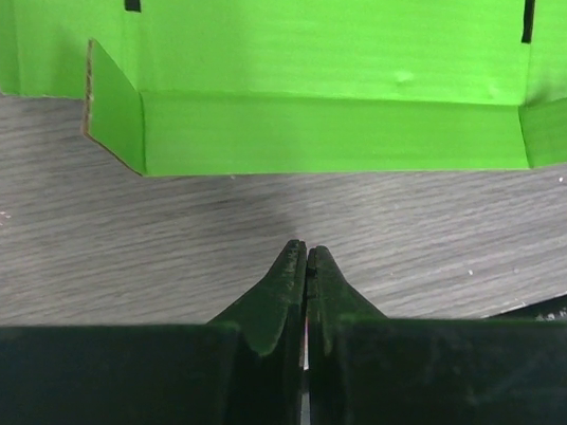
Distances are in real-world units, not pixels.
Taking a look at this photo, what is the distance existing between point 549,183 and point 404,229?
0.217 feet

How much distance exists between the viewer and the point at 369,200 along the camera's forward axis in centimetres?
16.2

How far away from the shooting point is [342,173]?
0.156 meters

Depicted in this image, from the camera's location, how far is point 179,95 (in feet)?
0.414

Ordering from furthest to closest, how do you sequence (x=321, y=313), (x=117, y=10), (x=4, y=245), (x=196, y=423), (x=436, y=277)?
(x=436, y=277) > (x=4, y=245) > (x=117, y=10) > (x=321, y=313) > (x=196, y=423)

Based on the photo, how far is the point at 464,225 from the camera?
0.176 meters

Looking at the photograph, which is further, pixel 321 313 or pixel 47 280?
pixel 47 280

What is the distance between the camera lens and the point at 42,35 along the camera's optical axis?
11.2 cm

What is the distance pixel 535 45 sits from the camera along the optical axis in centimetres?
14.5

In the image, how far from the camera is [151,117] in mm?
123

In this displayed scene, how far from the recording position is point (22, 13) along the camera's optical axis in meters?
0.110

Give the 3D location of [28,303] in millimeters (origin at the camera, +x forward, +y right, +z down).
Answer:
(146, -79, 28)

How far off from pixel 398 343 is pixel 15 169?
0.131 m

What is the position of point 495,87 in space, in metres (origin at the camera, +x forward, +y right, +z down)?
(0.147, 0.071, -0.042)

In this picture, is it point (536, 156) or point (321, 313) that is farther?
point (536, 156)

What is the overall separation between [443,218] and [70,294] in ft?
0.435

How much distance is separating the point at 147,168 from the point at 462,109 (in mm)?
100

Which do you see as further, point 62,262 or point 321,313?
point 62,262

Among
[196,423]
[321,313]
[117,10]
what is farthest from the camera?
[117,10]

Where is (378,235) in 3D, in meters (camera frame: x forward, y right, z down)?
(0.167, 0.035, 0.008)

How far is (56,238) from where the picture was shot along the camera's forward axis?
141mm

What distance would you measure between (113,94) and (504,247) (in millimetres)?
158

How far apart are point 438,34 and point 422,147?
3.6 centimetres
